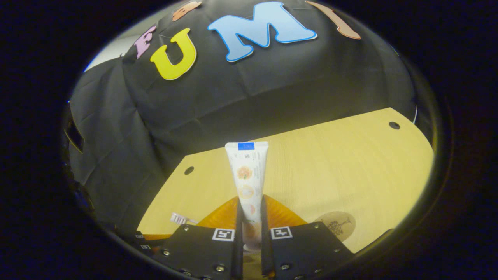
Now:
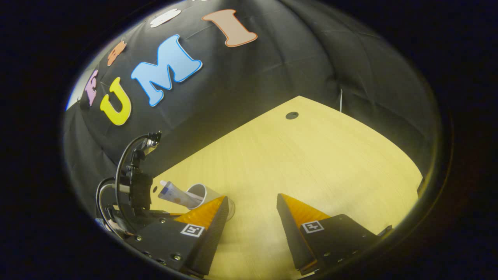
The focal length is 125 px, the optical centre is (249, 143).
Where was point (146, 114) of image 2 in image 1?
[215, 70]
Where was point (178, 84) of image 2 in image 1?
[280, 44]
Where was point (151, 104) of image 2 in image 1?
[229, 59]
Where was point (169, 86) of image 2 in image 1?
[265, 43]
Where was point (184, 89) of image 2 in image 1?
[286, 52]
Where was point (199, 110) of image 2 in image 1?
[298, 83]
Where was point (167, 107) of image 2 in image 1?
[252, 66]
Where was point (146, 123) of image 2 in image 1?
[211, 82]
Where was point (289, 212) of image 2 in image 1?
on the gripper
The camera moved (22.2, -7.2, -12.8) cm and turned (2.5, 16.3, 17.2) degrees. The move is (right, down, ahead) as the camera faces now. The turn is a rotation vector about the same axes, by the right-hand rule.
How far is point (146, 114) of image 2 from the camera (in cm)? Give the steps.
Same point in image 1: (215, 70)
Lens distortion: too large to triangulate
Depth by eye ≈ 47.1 cm
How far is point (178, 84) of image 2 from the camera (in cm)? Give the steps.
Same point in image 1: (280, 44)
Lens distortion: too large to triangulate
Depth by eye ≈ 43.4 cm
